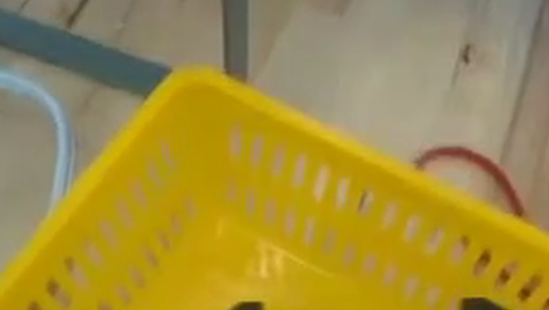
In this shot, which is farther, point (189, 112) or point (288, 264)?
point (288, 264)

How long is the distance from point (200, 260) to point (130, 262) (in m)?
0.028

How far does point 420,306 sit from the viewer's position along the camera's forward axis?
204 millimetres

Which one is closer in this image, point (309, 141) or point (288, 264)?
point (309, 141)

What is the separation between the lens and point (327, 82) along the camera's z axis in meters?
0.264

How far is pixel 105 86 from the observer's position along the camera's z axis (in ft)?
0.858

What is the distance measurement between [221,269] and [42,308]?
64 mm

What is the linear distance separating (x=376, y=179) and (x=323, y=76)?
0.096 m

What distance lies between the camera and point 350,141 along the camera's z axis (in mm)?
178

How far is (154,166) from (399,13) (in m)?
0.142

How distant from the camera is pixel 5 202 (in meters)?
0.233

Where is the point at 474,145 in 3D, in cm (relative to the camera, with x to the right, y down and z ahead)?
(7.4, -0.3, 25.0)

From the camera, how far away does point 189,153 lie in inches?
8.00

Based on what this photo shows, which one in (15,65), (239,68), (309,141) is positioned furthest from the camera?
(15,65)

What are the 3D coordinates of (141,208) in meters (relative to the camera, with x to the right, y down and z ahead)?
(-0.037, 0.015, 0.192)

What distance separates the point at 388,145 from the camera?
9.80 inches

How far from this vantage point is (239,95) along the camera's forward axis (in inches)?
7.32

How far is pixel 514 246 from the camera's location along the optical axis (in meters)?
0.167

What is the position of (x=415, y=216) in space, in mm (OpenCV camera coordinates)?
(38, 17, 179)

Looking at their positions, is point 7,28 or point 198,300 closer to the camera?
point 198,300

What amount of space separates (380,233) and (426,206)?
2.1 centimetres

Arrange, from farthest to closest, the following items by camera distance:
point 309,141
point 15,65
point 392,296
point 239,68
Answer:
1. point 15,65
2. point 239,68
3. point 392,296
4. point 309,141

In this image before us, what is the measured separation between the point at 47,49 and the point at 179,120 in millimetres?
103
